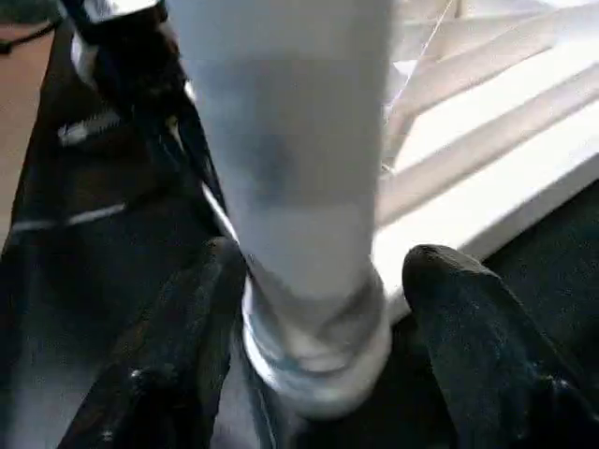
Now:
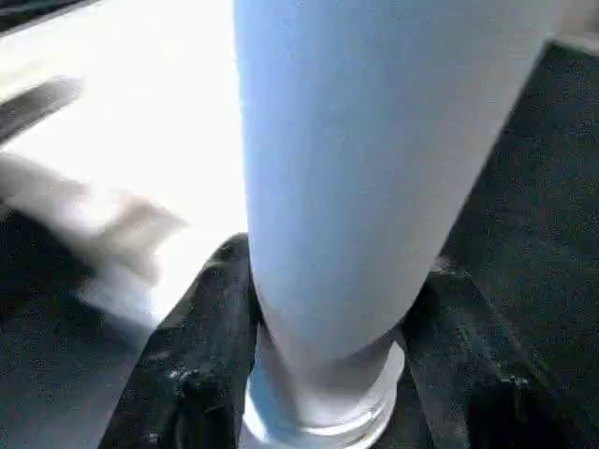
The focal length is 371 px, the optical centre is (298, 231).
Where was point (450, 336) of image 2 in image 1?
on the gripper
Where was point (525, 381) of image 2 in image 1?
on the gripper
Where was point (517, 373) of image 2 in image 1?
on the gripper
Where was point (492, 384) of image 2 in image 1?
on the gripper
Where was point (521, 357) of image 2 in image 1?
on the gripper
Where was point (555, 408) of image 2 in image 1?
on the gripper
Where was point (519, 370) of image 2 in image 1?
on the gripper
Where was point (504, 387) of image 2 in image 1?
on the gripper
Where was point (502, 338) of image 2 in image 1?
on the gripper
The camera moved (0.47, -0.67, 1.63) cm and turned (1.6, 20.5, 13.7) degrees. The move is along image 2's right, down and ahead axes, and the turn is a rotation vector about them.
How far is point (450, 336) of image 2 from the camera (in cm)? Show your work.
In image 1: it moves with the camera, so can't triangulate
Depth ~ 7.5 cm
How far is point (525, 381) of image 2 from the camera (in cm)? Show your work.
In image 1: it moves with the camera, so can't triangulate
Depth ~ 6.0 cm
